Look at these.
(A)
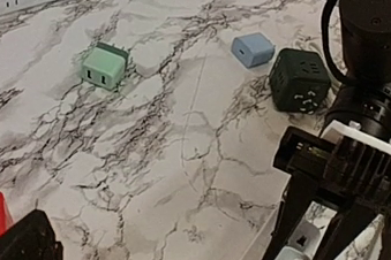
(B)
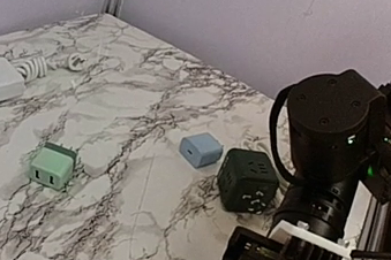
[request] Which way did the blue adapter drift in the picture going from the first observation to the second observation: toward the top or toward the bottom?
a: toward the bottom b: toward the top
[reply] a
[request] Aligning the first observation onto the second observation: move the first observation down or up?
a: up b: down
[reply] b
